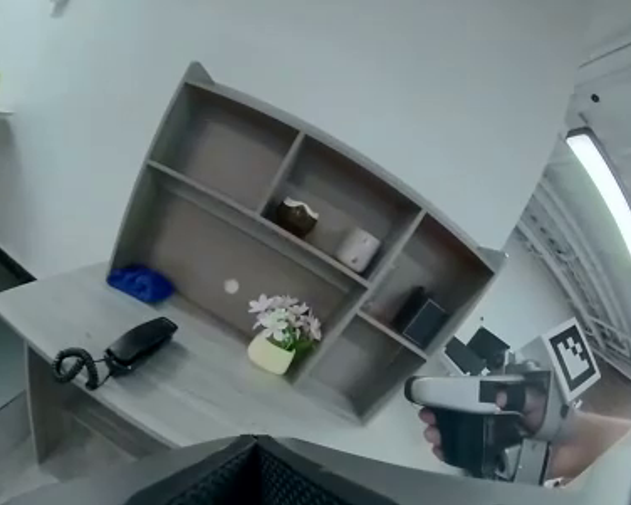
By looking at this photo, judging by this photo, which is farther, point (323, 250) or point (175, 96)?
point (323, 250)

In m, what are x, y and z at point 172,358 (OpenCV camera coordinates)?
(-0.301, 0.219, 0.445)

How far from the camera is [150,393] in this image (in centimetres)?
33.2

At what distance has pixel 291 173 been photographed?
2.269 feet

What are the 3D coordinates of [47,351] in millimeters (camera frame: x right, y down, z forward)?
(-444, 146, 253)

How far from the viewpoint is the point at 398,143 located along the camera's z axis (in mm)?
743

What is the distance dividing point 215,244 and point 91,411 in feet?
2.286

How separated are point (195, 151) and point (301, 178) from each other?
0.307m

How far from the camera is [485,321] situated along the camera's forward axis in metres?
2.372

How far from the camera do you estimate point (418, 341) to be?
663 millimetres

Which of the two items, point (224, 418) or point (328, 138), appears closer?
point (224, 418)

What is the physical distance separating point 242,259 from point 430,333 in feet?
1.843

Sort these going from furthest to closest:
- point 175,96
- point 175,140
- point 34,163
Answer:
1. point 34,163
2. point 175,140
3. point 175,96

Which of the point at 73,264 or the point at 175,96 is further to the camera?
the point at 73,264

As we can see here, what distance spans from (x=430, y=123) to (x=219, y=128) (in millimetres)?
598

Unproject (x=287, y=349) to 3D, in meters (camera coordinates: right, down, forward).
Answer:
(-0.068, 0.258, 0.641)

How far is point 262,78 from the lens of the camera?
70.6 centimetres

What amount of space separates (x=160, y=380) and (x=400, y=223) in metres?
0.654

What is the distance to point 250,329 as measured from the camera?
73.9cm

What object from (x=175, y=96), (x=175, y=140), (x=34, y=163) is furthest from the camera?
(x=34, y=163)

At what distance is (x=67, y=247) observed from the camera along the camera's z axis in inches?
28.43

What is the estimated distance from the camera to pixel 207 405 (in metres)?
0.393

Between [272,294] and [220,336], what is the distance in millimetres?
196
